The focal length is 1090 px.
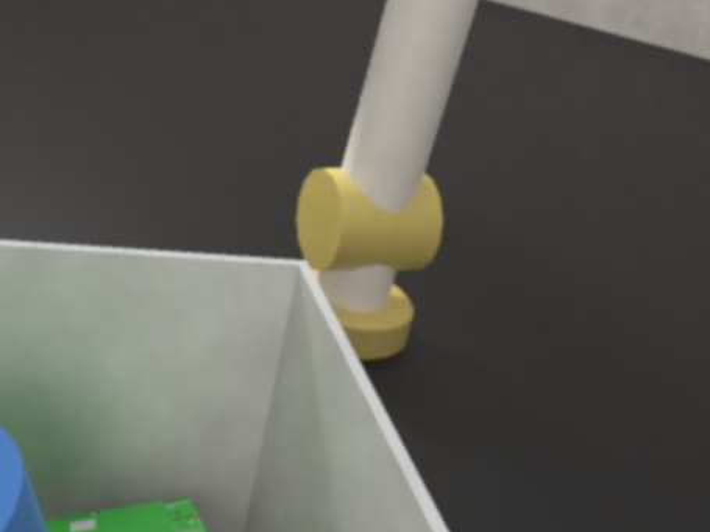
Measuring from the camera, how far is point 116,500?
0.549m

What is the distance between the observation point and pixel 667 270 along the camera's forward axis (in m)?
1.232

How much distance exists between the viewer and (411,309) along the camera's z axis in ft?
3.051

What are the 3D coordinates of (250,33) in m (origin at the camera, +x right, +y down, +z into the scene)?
(-0.180, -0.402, 1.859)

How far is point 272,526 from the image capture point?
0.530 m

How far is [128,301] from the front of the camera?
50.0cm

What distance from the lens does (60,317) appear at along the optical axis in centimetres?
49.4

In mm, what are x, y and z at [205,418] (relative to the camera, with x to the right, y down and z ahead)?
(-75, 77, 541)

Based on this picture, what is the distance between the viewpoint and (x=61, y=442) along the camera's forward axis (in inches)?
20.65

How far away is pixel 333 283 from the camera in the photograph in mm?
898

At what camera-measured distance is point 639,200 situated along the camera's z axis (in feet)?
4.731

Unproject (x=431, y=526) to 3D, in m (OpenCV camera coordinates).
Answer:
(0.024, 0.084, 0.356)
